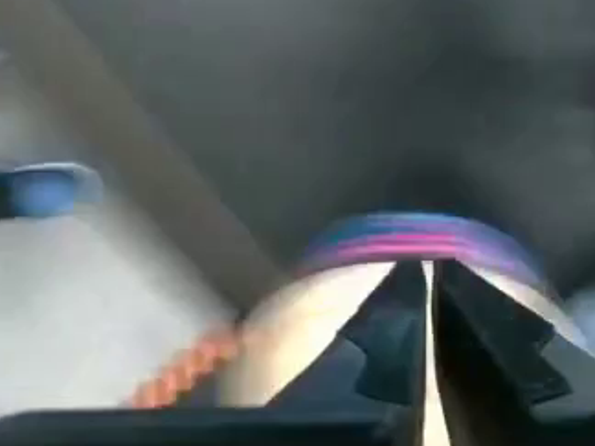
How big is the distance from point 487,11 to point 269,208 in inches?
3.60

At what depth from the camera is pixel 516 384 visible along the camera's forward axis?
61 mm

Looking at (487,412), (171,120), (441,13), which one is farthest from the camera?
(171,120)

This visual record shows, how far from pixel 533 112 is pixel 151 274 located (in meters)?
0.139

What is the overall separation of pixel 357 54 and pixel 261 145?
0.139ft

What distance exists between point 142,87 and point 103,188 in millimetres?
39

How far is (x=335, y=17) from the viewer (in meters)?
0.170

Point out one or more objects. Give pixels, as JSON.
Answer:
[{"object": "blue-and-pink can", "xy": [329, 290]}]

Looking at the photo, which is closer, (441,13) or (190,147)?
(441,13)

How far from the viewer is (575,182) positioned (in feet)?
0.564

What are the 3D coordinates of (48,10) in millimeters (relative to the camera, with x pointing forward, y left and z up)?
(189, 76, 66)

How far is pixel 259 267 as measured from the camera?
20.8 centimetres

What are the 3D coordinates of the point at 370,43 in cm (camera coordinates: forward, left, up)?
(17.0, -2.1, 5.3)

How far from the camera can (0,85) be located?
0.667 feet

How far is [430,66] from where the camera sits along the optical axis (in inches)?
6.63

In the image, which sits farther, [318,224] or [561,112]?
[318,224]

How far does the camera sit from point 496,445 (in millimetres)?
67

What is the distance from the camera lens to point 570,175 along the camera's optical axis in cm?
17.1
